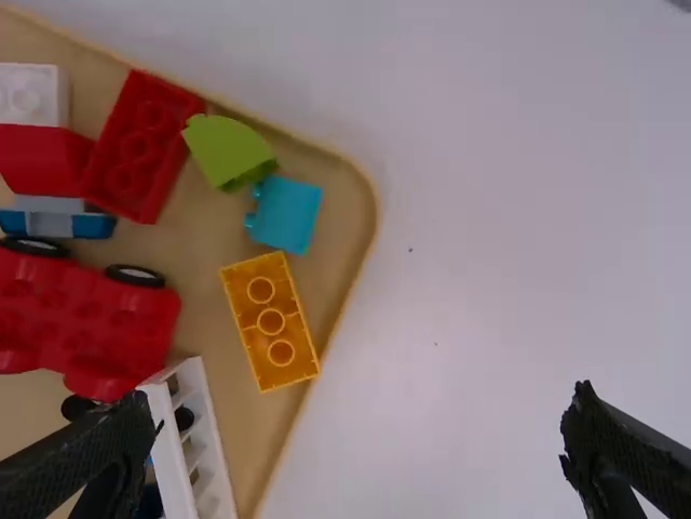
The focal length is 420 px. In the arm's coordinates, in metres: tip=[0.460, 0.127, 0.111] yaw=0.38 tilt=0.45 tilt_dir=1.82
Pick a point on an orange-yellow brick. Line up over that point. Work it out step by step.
Orange-yellow brick: pixel (288, 322)
Where the gripper would land: (341, 327)
Error right in the image: about -0.026 m
Error up in the image: about 0.004 m
Image right, in the arm's axes = (cos(yaw), sin(yaw)) = (cos(0.38), sin(0.38)) = (0.929, 0.371)
Image up, in the arm's axes = (-sin(yaw), cos(yaw)) = (-0.371, 0.929)
Move = error right * image right + error up * image up = -0.026 * (0.929, 0.371) + 0.004 * (-0.371, 0.929) = (-0.026, -0.006) m
New position = tip + move = (0.460, 0.127) + (-0.026, -0.006) = (0.434, 0.121) m
Length of the move = sqrt((-0.026)^2 + (-0.006)^2) = 0.027 m
Lined up to begin with (within 0.02 m)? 0.027 >= 0.02, so no
